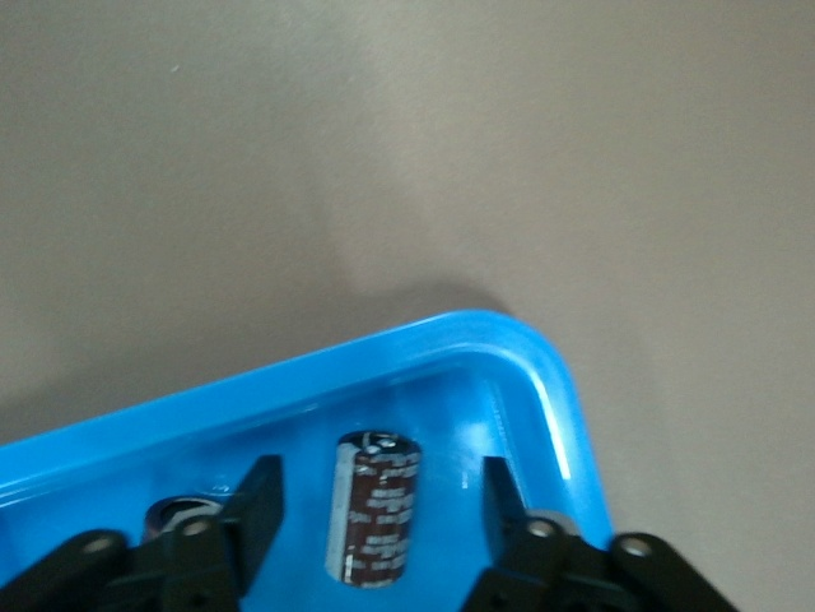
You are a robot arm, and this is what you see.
I'd like to know the width of the dark brown electrolytic capacitor.
Answer:
28 mm
What distance separates the dark brown electrolytic capacitor from the camera?
Answer:
163 mm
What is the real-world size of the dark brown electrolytic capacitor at its longest?
Answer:
52 mm
